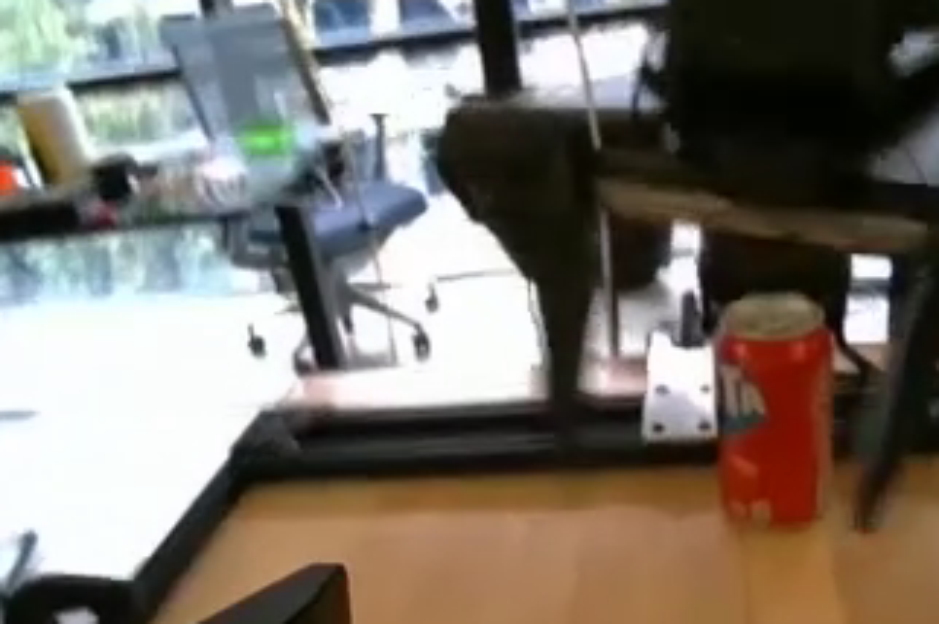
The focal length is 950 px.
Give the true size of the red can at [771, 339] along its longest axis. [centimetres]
about 12.8 cm
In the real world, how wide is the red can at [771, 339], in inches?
about 2.3 in
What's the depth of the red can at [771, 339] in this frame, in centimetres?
about 48.8 cm
